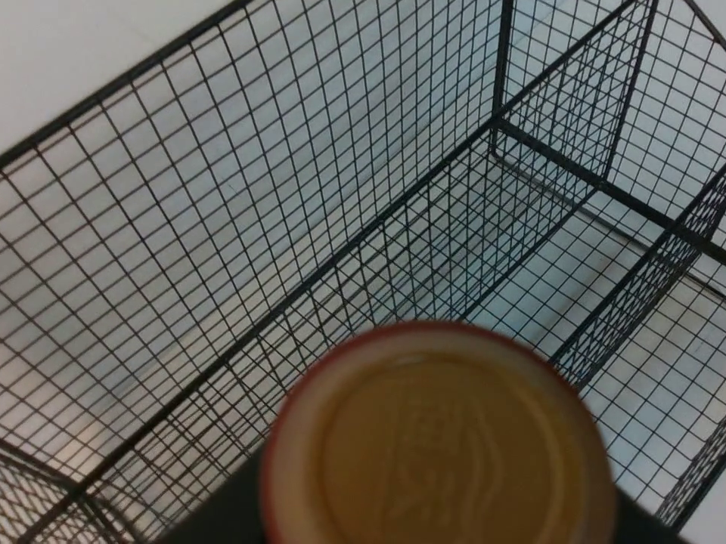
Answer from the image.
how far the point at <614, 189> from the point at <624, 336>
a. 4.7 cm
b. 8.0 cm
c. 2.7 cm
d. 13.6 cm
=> d. 13.6 cm
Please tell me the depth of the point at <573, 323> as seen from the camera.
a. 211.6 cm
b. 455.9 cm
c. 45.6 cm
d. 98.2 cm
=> c. 45.6 cm
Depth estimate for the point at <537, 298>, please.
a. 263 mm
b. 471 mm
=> b. 471 mm
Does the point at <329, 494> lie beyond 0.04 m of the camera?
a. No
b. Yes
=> b. Yes
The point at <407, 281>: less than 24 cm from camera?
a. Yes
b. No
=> b. No
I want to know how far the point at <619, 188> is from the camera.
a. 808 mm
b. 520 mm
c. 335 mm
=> b. 520 mm
